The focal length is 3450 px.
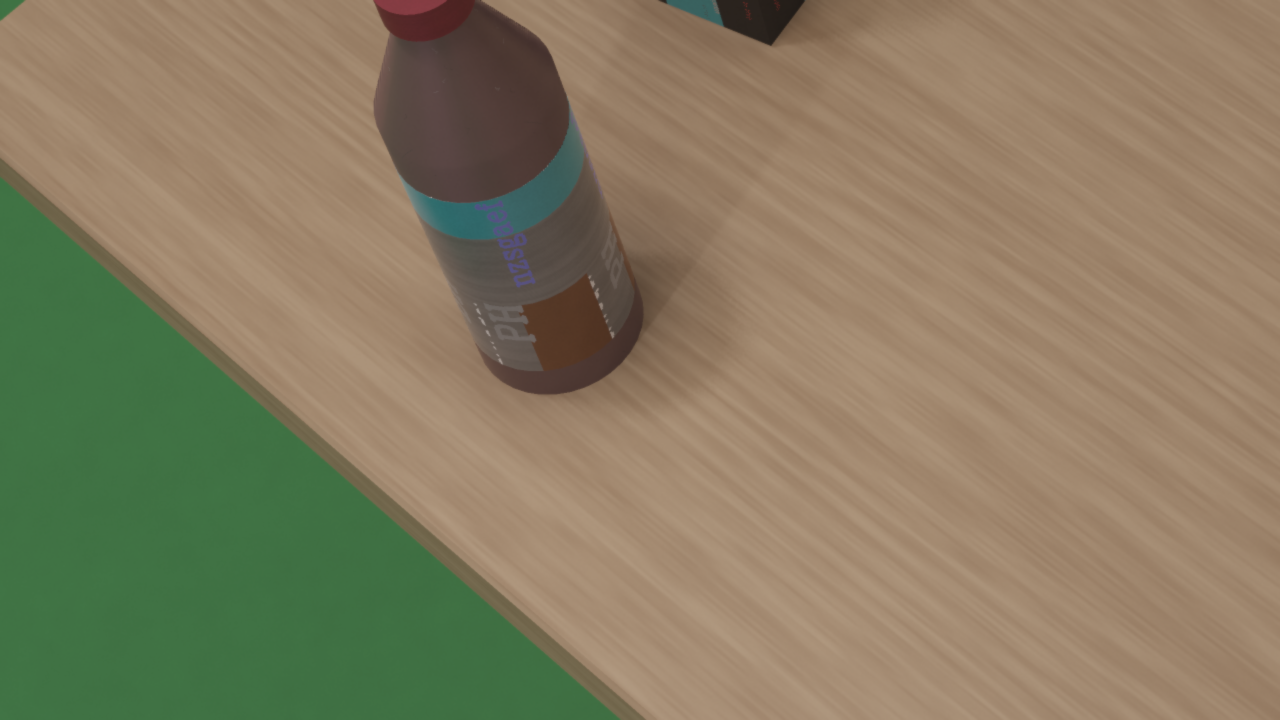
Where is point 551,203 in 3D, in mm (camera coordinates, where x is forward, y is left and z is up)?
(1100, 28, 50)

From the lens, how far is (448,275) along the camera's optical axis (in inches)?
44.81

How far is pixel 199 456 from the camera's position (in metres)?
2.36

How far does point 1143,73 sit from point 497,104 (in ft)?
0.85

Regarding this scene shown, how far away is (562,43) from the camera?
1263mm

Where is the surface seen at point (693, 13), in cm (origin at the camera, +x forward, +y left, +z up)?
(125.5, -1.9, 12.6)

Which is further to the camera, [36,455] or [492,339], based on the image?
[36,455]

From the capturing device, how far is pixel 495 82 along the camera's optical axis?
41.75 inches

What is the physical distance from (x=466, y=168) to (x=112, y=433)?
1.36 meters

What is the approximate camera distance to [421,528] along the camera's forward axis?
3.832 feet

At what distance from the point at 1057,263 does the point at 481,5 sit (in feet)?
0.75

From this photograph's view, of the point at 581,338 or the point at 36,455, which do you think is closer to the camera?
the point at 581,338

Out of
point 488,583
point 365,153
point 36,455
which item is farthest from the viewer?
point 36,455

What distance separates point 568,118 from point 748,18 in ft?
0.52

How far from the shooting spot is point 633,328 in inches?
46.35

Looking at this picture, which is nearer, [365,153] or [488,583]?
[488,583]

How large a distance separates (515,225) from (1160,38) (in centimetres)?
25.6

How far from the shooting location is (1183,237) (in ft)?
3.80

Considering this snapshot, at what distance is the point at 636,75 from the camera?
4.092 feet

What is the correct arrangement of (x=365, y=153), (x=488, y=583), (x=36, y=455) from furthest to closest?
(x=36, y=455) → (x=365, y=153) → (x=488, y=583)

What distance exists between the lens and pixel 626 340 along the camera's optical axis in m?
1.18

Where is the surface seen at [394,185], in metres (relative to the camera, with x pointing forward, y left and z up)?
(1.243, 0.088, 0.063)

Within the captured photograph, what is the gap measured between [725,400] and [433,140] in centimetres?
15.5
